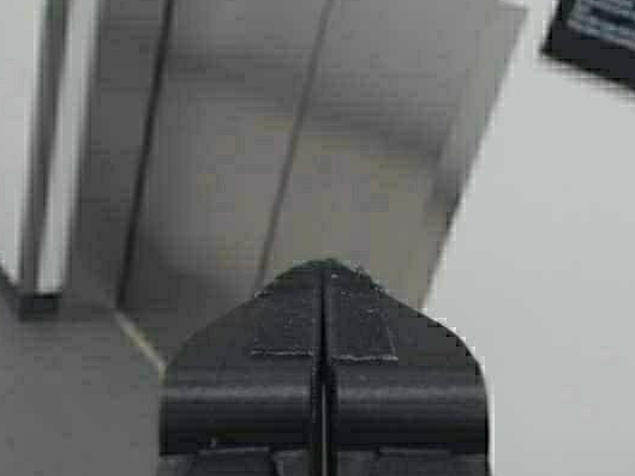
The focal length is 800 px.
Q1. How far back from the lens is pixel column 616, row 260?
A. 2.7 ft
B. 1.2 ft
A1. A

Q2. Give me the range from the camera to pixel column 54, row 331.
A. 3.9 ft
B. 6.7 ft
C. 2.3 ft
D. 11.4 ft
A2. B

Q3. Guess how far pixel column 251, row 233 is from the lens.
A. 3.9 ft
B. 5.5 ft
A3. B

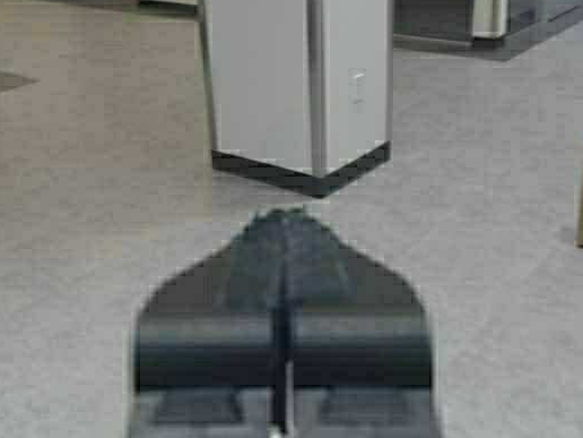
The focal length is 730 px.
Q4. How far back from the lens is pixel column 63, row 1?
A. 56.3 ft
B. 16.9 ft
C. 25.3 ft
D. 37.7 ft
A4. C

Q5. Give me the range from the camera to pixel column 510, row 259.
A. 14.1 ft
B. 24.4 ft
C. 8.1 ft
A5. C

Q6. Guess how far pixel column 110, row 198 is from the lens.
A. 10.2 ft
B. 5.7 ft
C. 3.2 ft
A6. A

